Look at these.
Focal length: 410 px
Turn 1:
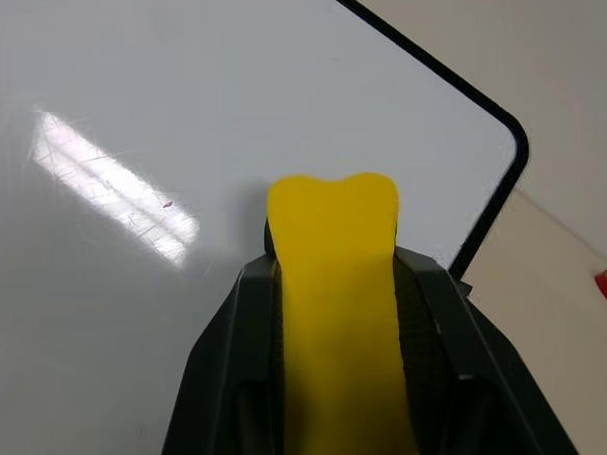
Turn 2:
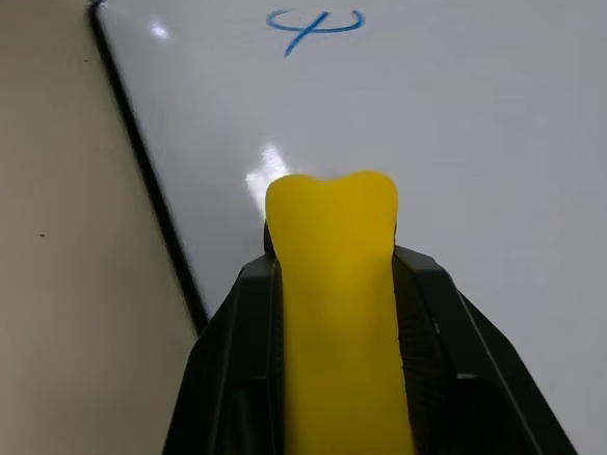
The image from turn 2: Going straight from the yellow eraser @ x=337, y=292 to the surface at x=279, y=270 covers 1.3 centimeters.
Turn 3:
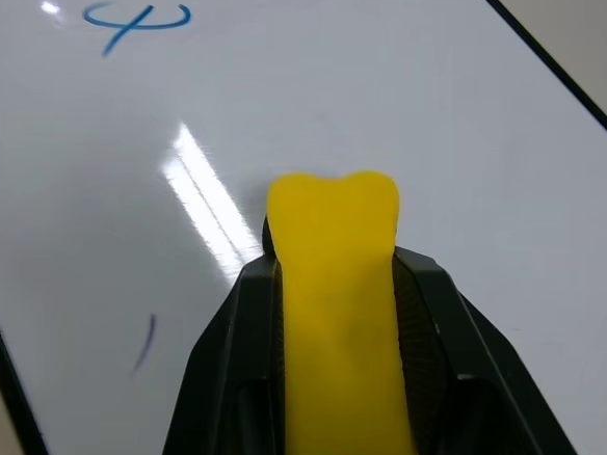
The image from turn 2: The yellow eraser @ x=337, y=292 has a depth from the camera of 8.8 centimeters.
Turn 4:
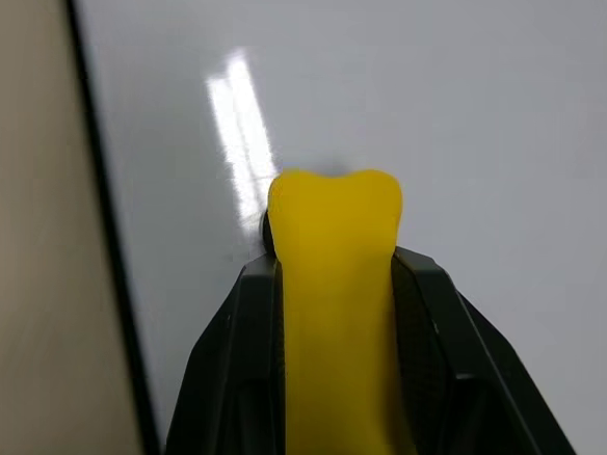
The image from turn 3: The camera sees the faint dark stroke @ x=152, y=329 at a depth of 10.2 centimeters.
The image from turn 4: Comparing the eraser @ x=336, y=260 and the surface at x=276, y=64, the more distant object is the surface at x=276, y=64.
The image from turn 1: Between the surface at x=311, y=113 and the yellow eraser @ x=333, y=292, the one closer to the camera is the yellow eraser @ x=333, y=292.
